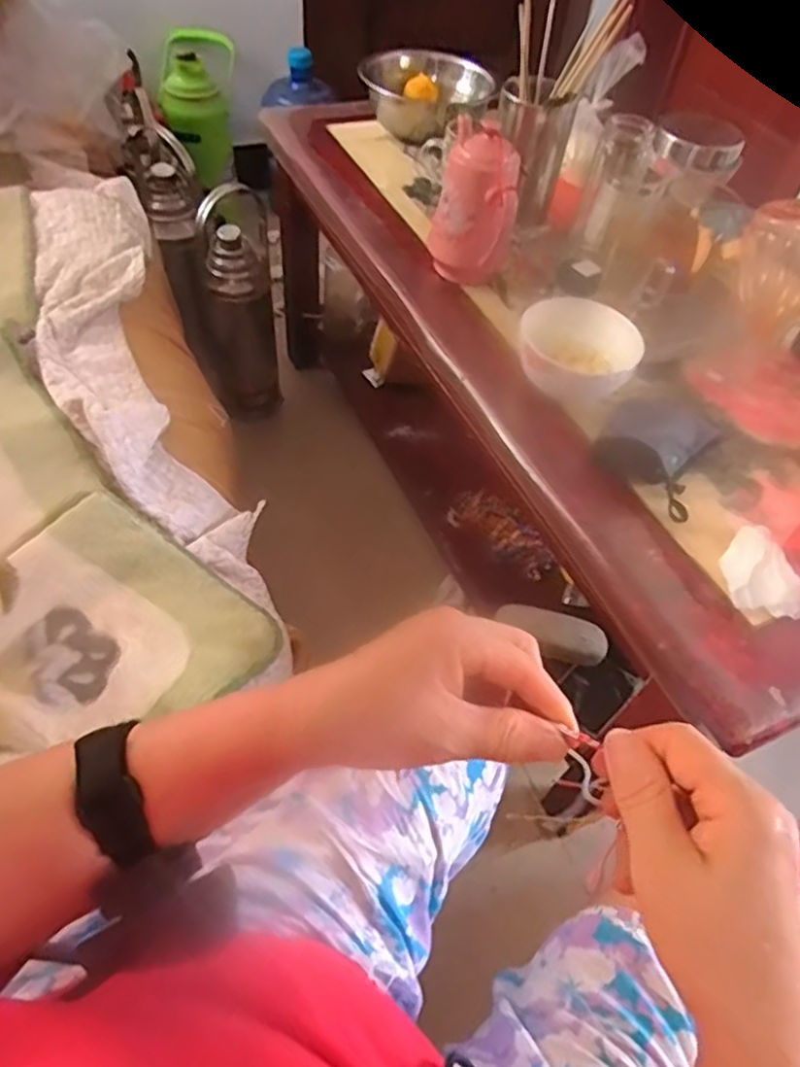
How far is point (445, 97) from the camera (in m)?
1.067
